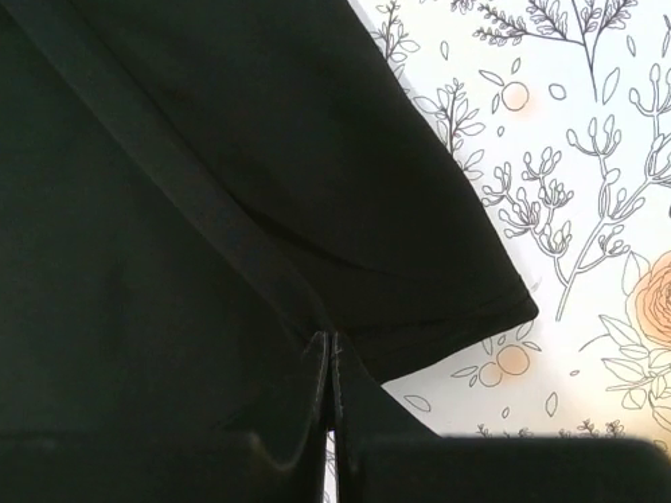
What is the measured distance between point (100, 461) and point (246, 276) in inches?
6.20

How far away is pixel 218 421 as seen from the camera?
20.5 centimetres

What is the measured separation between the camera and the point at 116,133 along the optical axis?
0.600ft

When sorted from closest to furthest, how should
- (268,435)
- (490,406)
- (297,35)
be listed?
(268,435), (297,35), (490,406)

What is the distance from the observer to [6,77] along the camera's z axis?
0.601 feet

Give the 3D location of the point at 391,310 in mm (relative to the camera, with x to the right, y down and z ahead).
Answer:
(21, 21, 192)

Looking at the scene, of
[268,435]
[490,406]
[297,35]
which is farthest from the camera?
[490,406]

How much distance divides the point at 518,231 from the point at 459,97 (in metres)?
0.051

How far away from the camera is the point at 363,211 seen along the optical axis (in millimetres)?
186

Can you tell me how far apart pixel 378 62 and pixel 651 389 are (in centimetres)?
15.7

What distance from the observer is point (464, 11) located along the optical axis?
0.172 meters

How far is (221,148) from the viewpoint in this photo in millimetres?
186

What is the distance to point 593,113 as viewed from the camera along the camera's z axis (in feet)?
0.581

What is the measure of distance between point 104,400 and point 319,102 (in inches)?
5.56

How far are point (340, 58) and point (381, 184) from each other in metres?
0.043

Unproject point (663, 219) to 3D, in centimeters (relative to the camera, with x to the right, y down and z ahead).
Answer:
(11.4, -1.1, 18.3)

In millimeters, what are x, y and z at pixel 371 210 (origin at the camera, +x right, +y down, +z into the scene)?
(13, -14, 185)

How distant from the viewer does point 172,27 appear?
177 millimetres

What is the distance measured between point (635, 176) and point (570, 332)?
59mm

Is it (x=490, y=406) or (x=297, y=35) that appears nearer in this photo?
(x=297, y=35)

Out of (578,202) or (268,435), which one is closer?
(268,435)

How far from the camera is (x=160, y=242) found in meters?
0.193

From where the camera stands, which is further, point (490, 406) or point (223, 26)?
point (490, 406)
